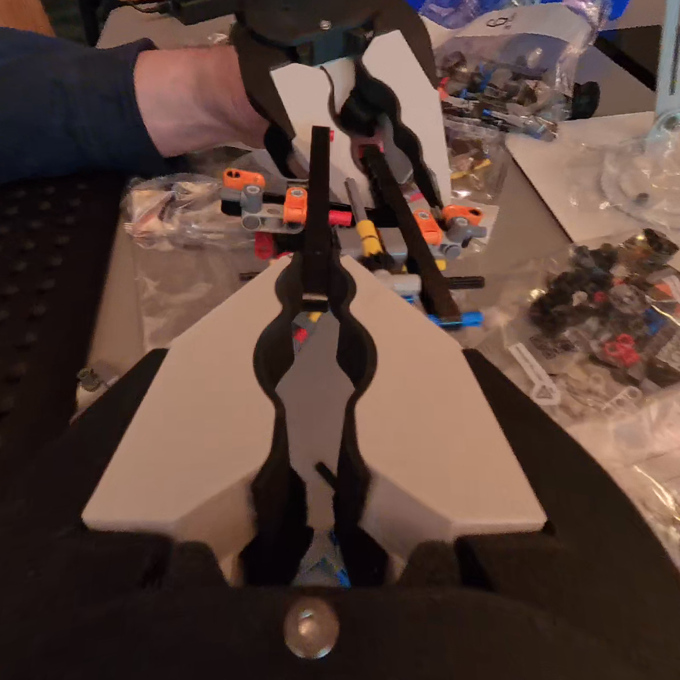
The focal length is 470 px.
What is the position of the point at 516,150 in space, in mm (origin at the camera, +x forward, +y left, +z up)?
(391, -148, 163)

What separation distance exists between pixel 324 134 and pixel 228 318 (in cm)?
12.1

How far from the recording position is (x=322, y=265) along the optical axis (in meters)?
0.14

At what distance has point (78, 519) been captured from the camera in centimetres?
6.4

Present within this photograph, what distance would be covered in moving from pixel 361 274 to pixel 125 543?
3.12 inches

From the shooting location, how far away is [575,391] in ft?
0.84

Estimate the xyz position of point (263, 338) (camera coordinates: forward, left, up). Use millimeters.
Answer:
(97, 16, 1)

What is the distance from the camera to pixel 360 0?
0.22m

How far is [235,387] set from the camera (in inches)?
3.35

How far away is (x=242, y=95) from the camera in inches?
11.60

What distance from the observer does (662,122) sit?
1.229 feet

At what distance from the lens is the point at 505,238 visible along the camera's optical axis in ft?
1.09

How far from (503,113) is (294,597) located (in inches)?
17.40

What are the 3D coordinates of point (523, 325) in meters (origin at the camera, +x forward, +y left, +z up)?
(0.282, -0.107, 0.011)

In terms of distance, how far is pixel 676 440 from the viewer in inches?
9.21
